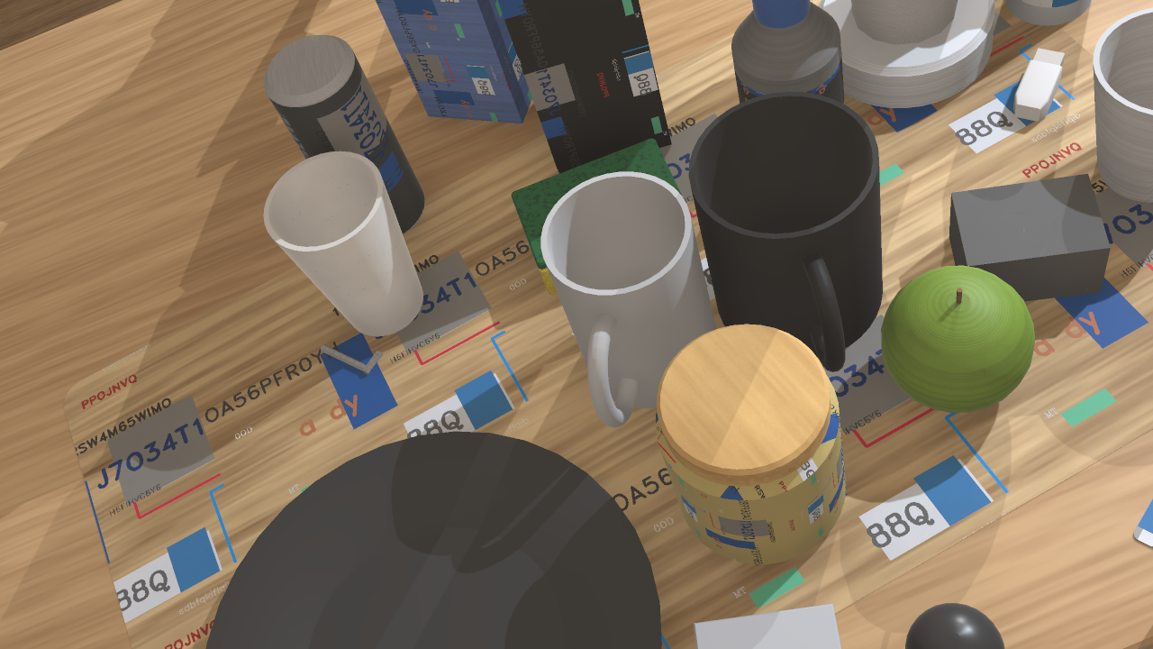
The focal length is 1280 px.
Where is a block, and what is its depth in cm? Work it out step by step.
Position in the image: (1033, 235)
Opposite edges: (1021, 182), (1037, 299)
Span in the image = √((1037 − 1021)² + (299 − 182)²) = 118 px
True span ≈ 6.2 cm
Distance from the camera = focal length × true span ÷ span in the image = 1280 × 6.2 ÷ 118 = 67.3 cm
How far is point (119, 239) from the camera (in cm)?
85.0
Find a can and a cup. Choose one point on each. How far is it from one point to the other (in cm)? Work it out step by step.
Can: at (340, 114), depth ≈ 70.3 cm
Cup: at (357, 260), depth ≈ 68.7 cm
Gap across the image ≈ 8.2 cm
Depth gap = 70.3 − 68.7 = 1.6 cm
Total distance = √(gap across the image² + depth gap²) = √(8.2² + 1.6²) = 8.4 cm
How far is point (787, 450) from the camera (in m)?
0.551
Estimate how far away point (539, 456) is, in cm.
67.2
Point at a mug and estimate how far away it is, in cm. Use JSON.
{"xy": [792, 189], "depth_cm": 70.6}
